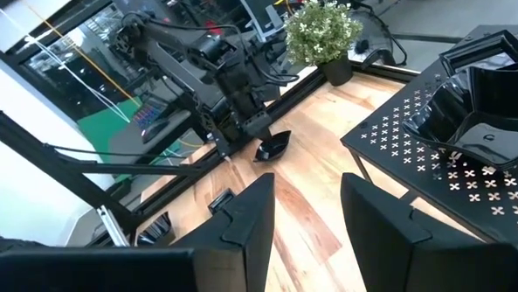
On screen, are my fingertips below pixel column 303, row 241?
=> No.
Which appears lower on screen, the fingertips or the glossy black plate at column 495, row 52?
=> The fingertips.
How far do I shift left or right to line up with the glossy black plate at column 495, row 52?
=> Right 0.199 m.
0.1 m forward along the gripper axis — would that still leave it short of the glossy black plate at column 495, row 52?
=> Yes.
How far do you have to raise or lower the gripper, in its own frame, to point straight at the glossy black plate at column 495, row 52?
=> Up 0.034 m.
